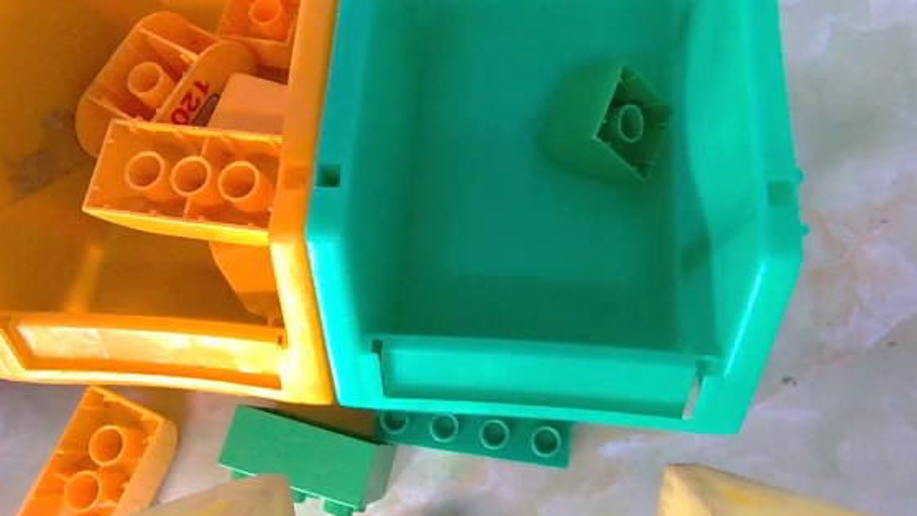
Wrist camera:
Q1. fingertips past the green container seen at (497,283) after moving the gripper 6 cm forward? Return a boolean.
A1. False

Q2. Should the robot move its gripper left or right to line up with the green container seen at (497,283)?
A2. Right

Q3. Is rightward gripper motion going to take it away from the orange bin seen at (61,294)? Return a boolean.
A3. True

